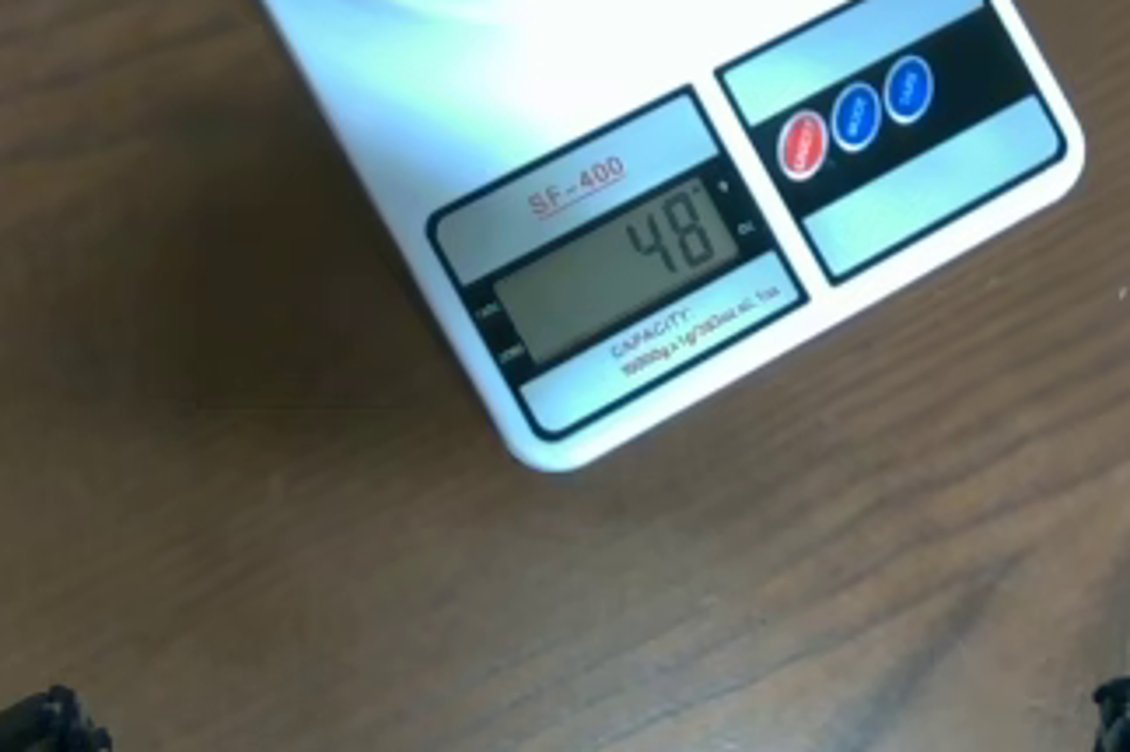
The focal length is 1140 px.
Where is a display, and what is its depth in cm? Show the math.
Location: (662, 246)
Endpoints: (514, 322), (719, 215)
Apparent size = sqrt((719 - 514)^2 + (322 - 215)^2) = 231 px
True size: about 5.1 cm
Depth = focal length * true size / apparent size = 1140 * 5.1 / 231 = 25.2 cm
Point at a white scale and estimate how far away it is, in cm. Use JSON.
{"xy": [680, 78], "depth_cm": 25.2}
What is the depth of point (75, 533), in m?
0.25
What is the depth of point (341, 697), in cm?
24.4
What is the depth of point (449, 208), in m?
0.24
